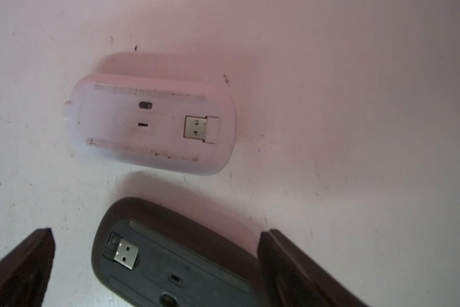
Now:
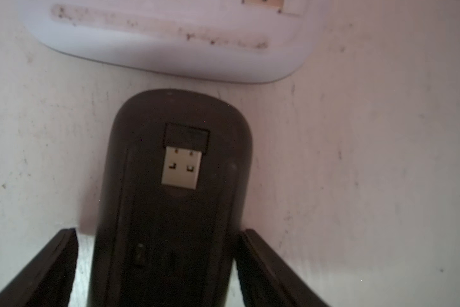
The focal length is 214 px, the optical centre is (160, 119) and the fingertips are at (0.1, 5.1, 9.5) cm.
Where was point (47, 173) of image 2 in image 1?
[78, 228]
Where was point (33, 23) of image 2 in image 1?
[76, 144]
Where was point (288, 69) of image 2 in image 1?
[216, 169]
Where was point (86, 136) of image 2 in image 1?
[103, 204]
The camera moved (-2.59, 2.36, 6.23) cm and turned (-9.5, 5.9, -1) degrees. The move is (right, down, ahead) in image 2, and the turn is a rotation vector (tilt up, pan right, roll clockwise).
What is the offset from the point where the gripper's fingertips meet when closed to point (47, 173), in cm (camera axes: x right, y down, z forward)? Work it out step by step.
Same point in image 1: (78, 228)
Lens distortion: small, but non-square pixels can throw off triangulation
Depth by eye ≈ 10.3 cm
Right of the camera ≈ -5.4 cm
Down from the camera ≈ 2.4 cm
From the fingertips = (right, down, depth) - fingertips = (-5.4, 2.4, 10.3) - (0.1, 5.1, 9.5) = (-5.5, -2.7, 0.8) cm
Between the fingers? no
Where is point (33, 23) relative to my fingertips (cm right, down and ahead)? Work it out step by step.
Same point in image 1: (76, 144)
Lens distortion: small, but non-square pixels can throw off triangulation
Depth by eye ≈ 7.8 cm
Right of the camera ≈ -4.6 cm
Down from the camera ≈ -3.3 cm
From the fingertips = (right, down, depth) - fingertips = (-4.6, -3.3, 7.8) - (0.1, 5.1, 9.5) = (-4.7, -8.4, -1.7) cm
Between the fingers? no
